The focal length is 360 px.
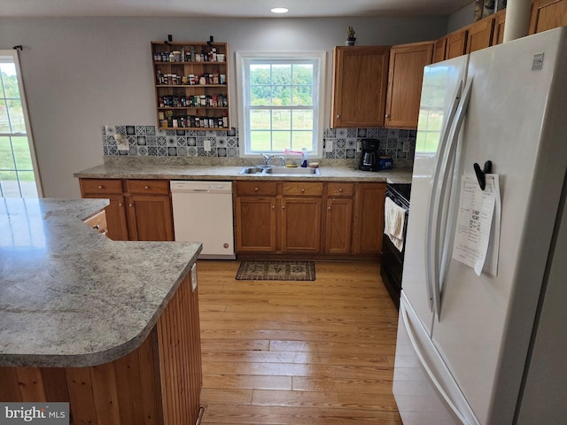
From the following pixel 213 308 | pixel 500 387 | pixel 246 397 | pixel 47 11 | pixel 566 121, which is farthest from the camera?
pixel 47 11

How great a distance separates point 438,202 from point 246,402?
146 cm

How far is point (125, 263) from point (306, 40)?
3.08 metres

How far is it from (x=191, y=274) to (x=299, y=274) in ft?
6.35

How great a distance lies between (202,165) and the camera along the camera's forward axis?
4031mm

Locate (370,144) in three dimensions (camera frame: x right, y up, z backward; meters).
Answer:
(0.91, 0.71, -3.78)

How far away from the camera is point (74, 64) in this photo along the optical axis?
3816 millimetres

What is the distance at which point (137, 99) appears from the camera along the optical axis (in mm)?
3883

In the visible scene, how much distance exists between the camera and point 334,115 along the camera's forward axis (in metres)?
3.58

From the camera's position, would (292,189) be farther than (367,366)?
Yes

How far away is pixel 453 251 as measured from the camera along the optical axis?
3.93 ft

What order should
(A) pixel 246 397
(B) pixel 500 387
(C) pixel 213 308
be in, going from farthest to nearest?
(C) pixel 213 308 → (A) pixel 246 397 → (B) pixel 500 387

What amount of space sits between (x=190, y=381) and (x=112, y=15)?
3599 mm

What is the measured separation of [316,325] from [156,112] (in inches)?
110

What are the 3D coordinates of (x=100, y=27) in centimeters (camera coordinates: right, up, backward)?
(-187, 189, -371)

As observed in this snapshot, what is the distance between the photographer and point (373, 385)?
2.07 m

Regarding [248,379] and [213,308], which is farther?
[213,308]

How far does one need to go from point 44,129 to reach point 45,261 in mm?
3205

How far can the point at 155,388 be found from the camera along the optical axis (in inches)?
48.2

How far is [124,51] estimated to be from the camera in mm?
3756

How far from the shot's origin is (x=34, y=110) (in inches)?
155

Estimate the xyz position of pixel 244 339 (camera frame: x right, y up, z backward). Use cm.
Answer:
(-27, -87, -247)

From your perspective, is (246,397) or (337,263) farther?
(337,263)
